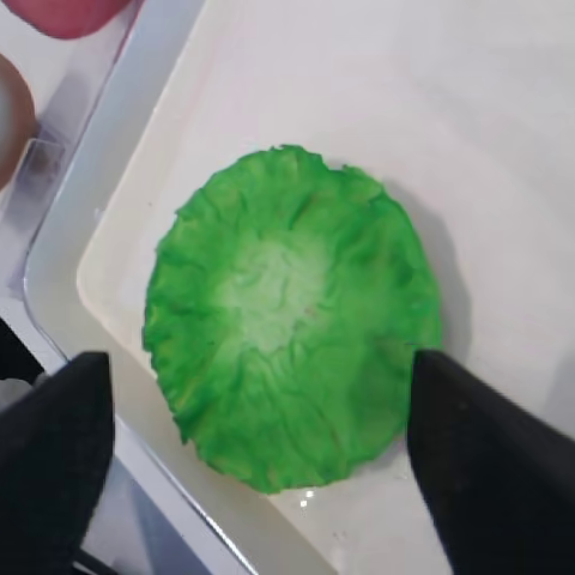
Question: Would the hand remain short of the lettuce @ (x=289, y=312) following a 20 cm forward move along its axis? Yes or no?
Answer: No.

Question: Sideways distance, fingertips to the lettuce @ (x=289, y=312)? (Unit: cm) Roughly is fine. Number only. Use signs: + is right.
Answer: +1

